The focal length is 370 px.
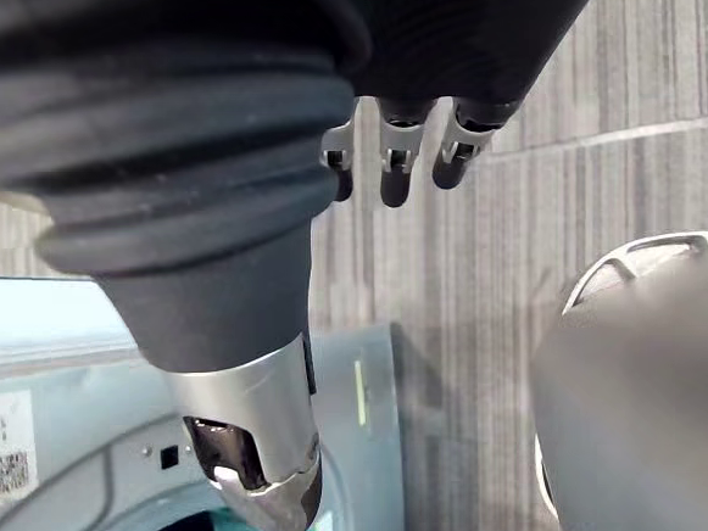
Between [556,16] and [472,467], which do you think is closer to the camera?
[556,16]

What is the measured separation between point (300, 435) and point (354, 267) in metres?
0.623

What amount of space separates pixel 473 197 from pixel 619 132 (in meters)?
0.207

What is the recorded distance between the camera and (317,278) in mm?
738

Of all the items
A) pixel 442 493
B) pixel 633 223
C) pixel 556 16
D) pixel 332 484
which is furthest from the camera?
pixel 442 493

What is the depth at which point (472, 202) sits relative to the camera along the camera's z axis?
0.605 meters

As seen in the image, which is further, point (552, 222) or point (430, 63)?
point (552, 222)

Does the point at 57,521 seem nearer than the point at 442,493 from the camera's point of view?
Yes

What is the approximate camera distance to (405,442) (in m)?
0.629

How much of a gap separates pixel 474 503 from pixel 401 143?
0.628 metres

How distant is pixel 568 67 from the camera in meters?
0.551

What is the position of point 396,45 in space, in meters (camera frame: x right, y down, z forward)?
(0.008, -0.040, 0.068)

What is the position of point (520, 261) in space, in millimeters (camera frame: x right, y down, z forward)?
(255, -7, 564)

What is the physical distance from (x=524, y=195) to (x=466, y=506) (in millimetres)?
503

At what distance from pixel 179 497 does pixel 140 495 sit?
0.032 m

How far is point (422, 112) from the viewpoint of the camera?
0.124m

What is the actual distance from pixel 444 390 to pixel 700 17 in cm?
62.6

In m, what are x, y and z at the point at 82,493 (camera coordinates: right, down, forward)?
(-0.163, 0.137, 0.211)

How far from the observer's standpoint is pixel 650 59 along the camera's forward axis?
1.654 feet

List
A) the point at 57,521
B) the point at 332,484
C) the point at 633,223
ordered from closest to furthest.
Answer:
the point at 57,521 < the point at 332,484 < the point at 633,223

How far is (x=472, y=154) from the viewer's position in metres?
0.156

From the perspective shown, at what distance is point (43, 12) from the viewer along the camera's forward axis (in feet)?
0.125

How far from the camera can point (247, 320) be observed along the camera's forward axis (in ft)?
0.204
